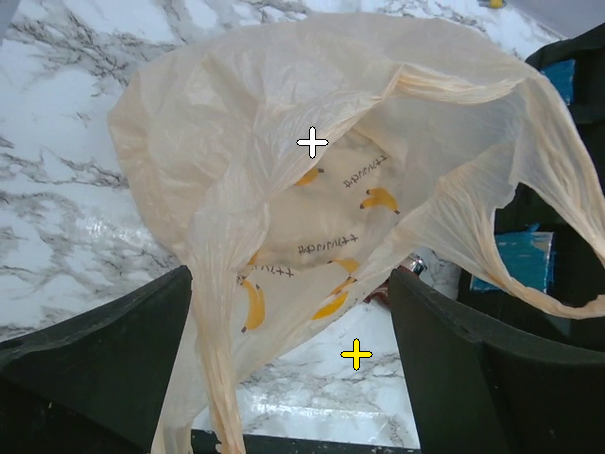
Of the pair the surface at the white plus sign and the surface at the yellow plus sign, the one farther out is the surface at the yellow plus sign.
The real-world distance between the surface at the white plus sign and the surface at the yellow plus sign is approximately 11.9 in.
